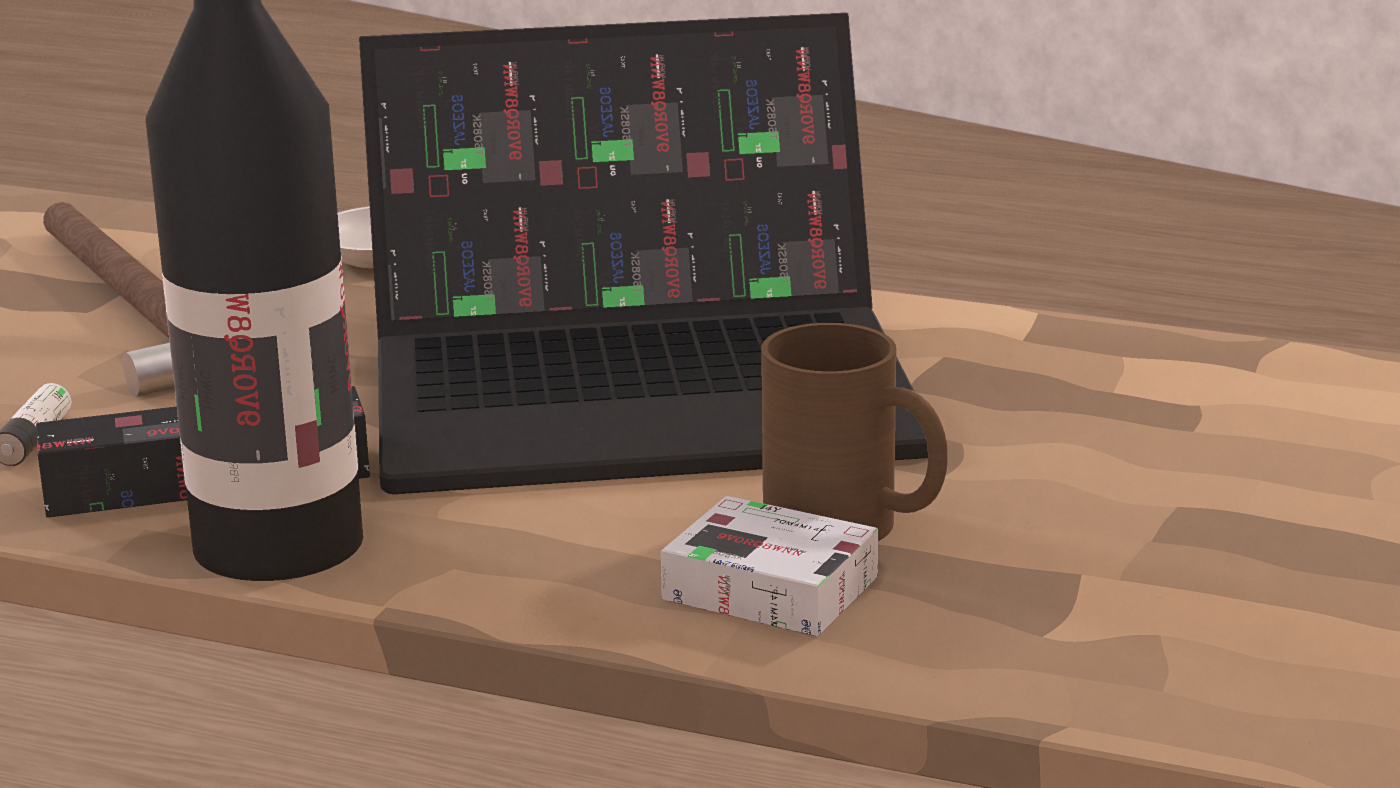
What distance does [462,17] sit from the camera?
5.269 meters

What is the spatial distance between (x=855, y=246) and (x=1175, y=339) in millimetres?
206

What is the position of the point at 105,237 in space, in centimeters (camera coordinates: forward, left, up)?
(166.5, 39.7, 10.5)

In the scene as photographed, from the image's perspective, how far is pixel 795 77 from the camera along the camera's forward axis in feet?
5.152

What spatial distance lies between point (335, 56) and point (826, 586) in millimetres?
4008

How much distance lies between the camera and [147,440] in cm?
132.8

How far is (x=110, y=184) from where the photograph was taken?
4.312 m

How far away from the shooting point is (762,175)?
1.562m

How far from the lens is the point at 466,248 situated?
1.539 meters

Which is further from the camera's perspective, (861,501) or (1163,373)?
(1163,373)

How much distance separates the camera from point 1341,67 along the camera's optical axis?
407.1 cm

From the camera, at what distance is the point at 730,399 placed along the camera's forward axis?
1430 mm

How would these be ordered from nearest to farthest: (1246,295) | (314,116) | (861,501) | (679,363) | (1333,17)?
(314,116), (861,501), (679,363), (1246,295), (1333,17)

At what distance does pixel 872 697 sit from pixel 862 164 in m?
3.249

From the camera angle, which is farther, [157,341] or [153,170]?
[157,341]

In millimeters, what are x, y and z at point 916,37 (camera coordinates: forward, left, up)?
(4569, -397, 653)

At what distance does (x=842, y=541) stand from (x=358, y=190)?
3.130 m
